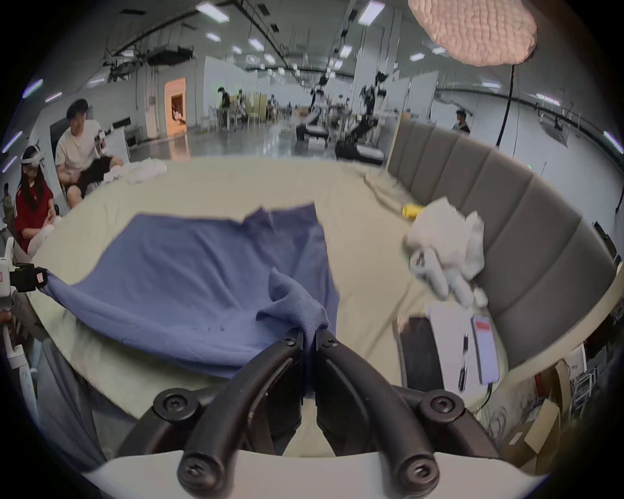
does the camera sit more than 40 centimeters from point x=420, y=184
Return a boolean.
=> true
